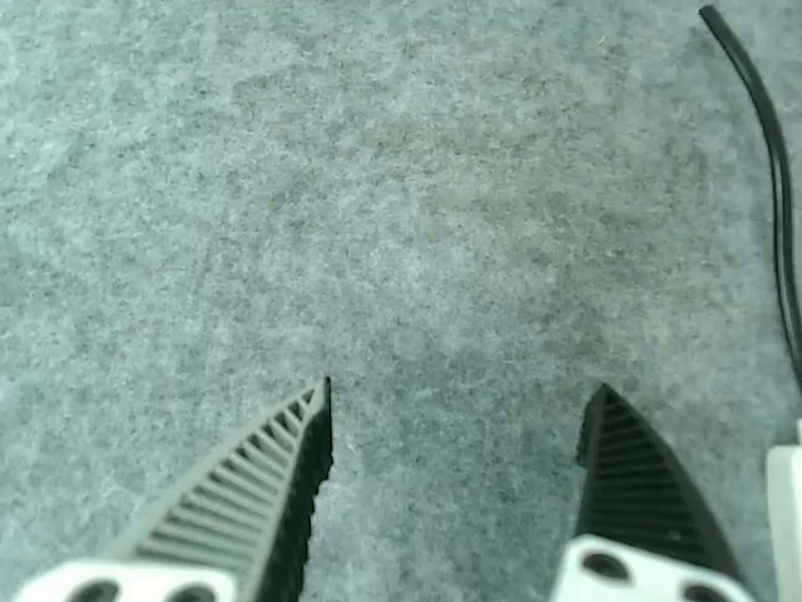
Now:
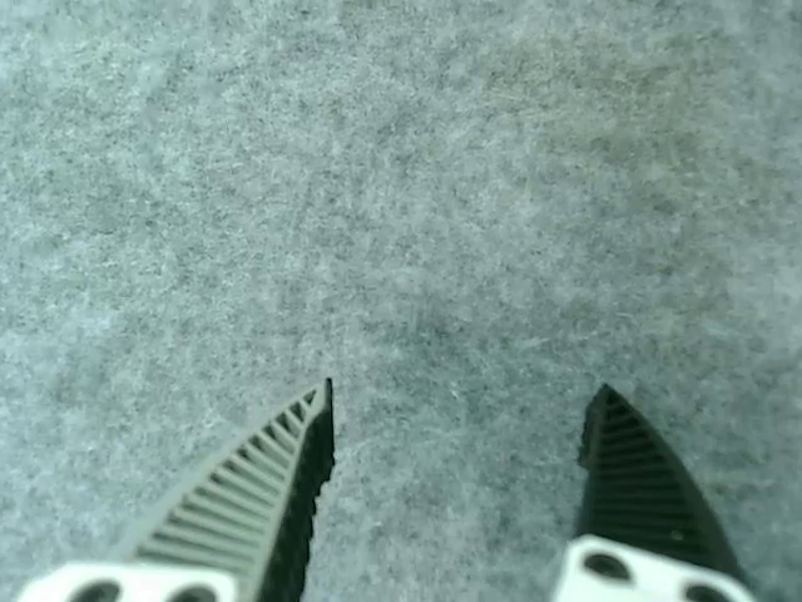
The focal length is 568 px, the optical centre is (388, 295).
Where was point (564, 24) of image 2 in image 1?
[443, 99]
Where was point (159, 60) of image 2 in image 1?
[62, 139]
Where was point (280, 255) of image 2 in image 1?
[178, 319]
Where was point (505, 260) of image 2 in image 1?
[397, 315]
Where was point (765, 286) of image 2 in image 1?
[637, 329]
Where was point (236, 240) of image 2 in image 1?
[135, 307]
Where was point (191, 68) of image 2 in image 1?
[93, 145]
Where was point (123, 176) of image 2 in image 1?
[23, 249]
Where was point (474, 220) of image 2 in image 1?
[366, 278]
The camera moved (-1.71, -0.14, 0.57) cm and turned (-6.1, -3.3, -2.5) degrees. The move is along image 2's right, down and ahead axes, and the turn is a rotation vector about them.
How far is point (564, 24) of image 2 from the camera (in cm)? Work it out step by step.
Match in image 1: (443, 99)
Lens distortion: small
Without the rotation = (443, 99) rotated by (6.1, 3.3, 2.5) degrees = (490, 30)
Shift in x = 490 - 564 = -74 px
Pixels from centre = 490 - 388 = 102 px
Depth = (focal length · move right - pixels from centre · move ahead) / shift = (568 · (-1.71) - 102 · 0.57) / (-74) = (-971.28 - 58.14) / (-74) = -1029.42 / (-74) = 13.9 cm
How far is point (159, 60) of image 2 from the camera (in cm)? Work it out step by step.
Match in image 1: (62, 139)
Lens distortion: small
Without the rotation = (62, 139) rotated by (6.1, 3.3, 2.5) degrees = (102, 64)
Shift in x = 102 - 159 = -57 px
Pixels from centre = 102 - 388 = -286 px
Depth = (focal length · move right - pixels from centre · move ahead) / shift = (568 · (-1.71) - (-286) · 0.57) / (-57) = (-971.28 - (-163.02)) / (-57) = -808.26 / (-57) = 14.2 cm
